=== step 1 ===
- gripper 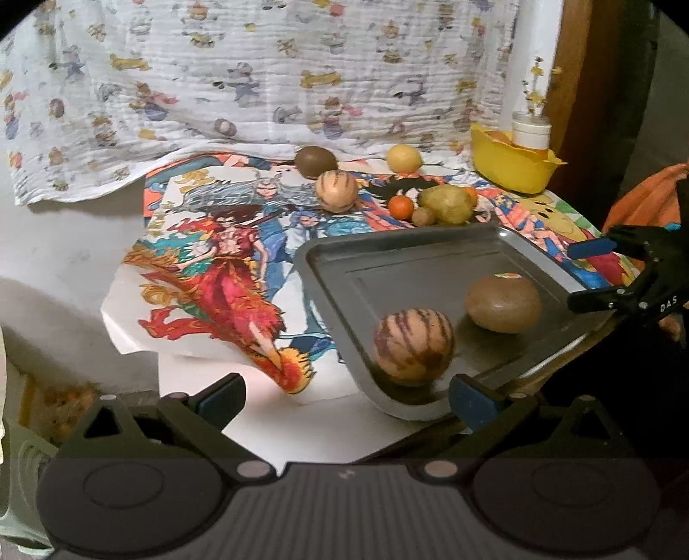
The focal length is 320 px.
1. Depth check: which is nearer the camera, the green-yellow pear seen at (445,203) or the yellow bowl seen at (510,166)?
green-yellow pear
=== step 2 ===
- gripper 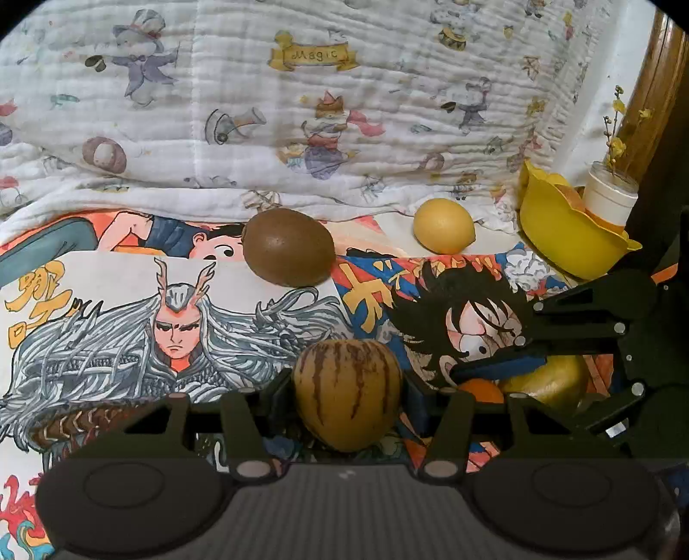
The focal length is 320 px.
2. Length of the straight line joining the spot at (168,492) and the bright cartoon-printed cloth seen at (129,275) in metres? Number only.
0.177
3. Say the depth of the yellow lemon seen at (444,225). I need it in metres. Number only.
0.288
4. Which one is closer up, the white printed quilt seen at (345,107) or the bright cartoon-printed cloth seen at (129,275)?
bright cartoon-printed cloth
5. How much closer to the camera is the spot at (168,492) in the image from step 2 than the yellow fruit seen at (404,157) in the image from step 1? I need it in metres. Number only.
0.461
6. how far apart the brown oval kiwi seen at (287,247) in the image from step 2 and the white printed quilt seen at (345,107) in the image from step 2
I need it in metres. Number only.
0.135
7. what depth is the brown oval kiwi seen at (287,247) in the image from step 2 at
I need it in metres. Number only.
0.197
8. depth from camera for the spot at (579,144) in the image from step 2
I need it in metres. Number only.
0.411
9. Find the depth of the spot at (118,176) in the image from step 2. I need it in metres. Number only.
0.181
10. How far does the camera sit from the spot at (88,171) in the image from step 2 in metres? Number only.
0.166
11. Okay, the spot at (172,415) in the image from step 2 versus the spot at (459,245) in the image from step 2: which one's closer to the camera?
spot at (172,415) in the image from step 2
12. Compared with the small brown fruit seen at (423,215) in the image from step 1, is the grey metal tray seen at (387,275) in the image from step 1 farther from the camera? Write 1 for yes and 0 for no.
0
